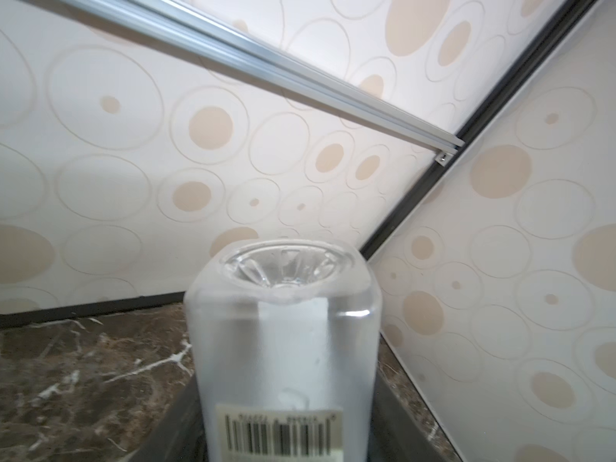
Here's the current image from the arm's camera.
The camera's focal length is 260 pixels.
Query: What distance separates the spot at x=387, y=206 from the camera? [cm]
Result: About 71.5 cm
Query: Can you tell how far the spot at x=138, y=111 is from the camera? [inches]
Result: About 10.9 in
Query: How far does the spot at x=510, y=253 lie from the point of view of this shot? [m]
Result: About 0.572 m
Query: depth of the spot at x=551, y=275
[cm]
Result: About 52.9 cm
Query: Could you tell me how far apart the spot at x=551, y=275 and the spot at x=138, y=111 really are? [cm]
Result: About 72.3 cm
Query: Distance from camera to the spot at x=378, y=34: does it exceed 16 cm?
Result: Yes
